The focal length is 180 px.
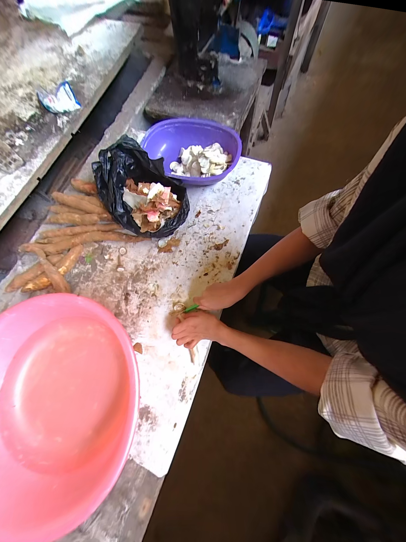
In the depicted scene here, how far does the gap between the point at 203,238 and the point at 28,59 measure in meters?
1.095

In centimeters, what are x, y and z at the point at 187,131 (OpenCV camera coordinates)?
(-5.0, -44.5, 57.3)

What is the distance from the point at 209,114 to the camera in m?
0.636

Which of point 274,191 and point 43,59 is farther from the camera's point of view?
point 274,191

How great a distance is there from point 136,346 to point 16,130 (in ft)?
2.928

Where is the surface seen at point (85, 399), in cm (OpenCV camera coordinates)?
(-28.5, 31.3, 43.7)

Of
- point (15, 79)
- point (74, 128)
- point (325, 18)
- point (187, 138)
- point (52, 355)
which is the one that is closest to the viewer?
point (52, 355)

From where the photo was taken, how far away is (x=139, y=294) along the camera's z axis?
20.26 inches

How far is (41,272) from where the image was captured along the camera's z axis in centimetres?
52.3

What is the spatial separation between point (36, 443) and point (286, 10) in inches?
73.53

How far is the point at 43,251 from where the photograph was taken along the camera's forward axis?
0.523m

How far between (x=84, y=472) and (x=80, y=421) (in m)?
0.093

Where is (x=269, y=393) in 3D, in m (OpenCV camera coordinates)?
(0.183, 0.339, 0.496)

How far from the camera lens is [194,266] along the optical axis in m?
0.516

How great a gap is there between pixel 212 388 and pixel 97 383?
0.704m

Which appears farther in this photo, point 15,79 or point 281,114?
point 281,114

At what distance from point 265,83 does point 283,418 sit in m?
1.690

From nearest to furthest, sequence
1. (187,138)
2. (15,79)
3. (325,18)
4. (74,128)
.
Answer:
(187,138)
(74,128)
(15,79)
(325,18)

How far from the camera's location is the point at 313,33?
1239 mm

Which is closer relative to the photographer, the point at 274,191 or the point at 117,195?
the point at 117,195

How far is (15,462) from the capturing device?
1.269ft

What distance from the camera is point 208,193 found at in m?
0.577

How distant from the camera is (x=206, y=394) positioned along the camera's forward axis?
0.968 metres
